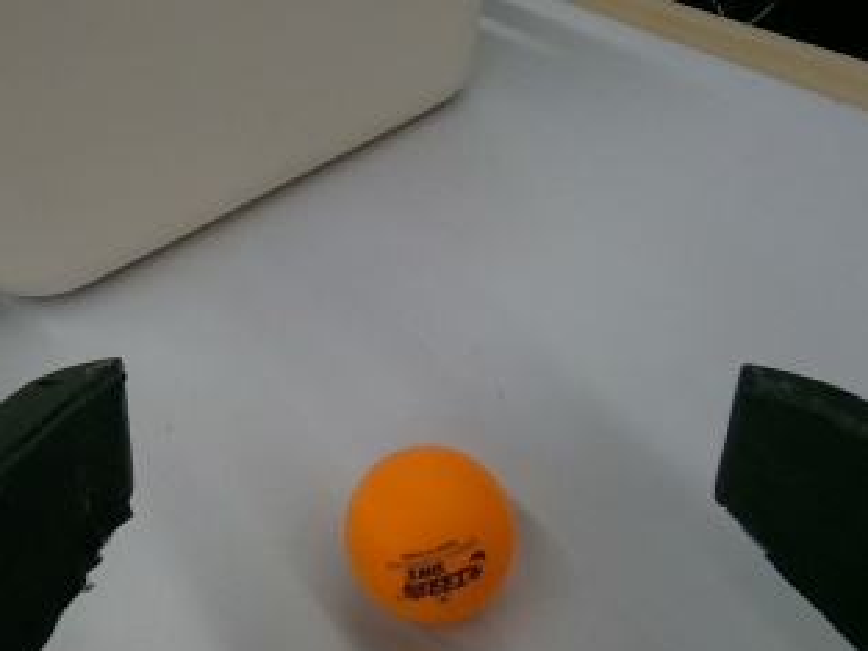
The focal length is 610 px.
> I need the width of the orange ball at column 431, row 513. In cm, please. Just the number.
3.8
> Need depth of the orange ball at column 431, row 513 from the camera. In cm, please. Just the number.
12.9
